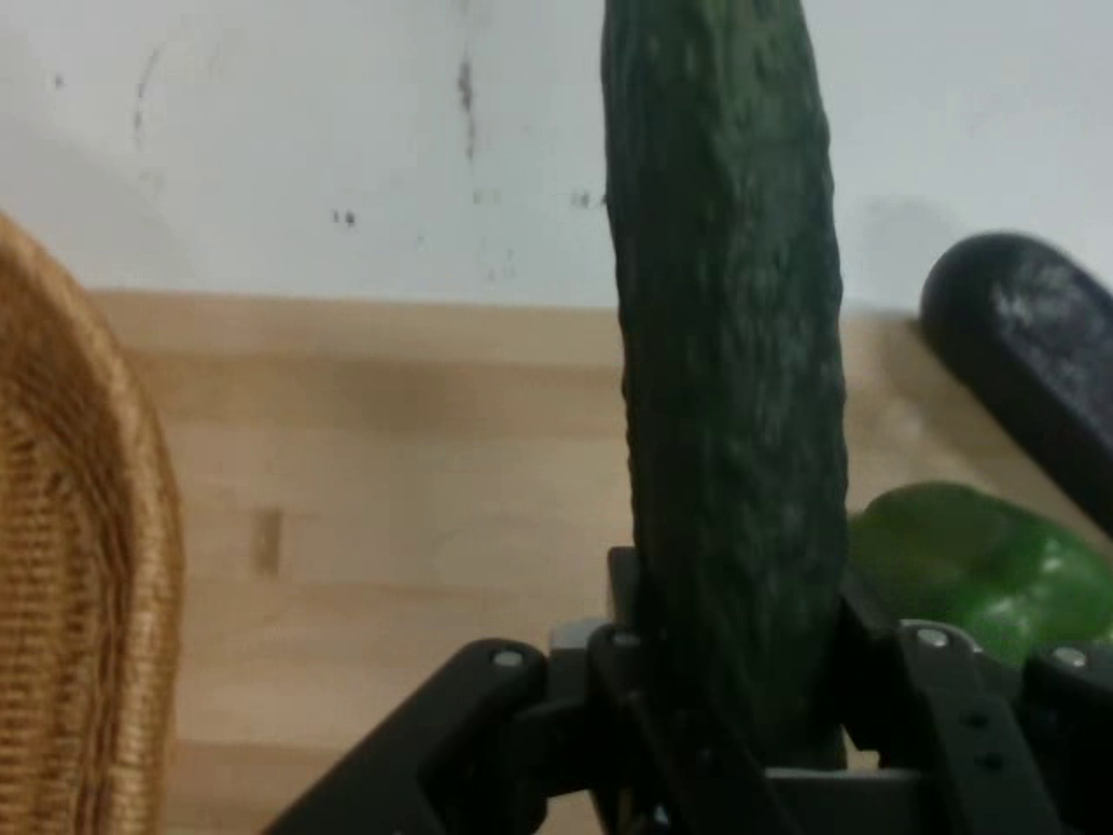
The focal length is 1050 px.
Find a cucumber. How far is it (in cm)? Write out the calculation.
Position in the image: (717, 122)
Edge pixels: (624, 390), (841, 372)
Size in the image = sqrt((841 - 624)**2 + (390 - 372)**2) = 218 px
Actual size ~ 2.9 cm
Depth = focal length * actual size / size in the image = 1050 * 2.9 / 218 = 14.0 cm
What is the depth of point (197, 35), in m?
0.38
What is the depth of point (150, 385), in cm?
33.3
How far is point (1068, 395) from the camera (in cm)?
29.0
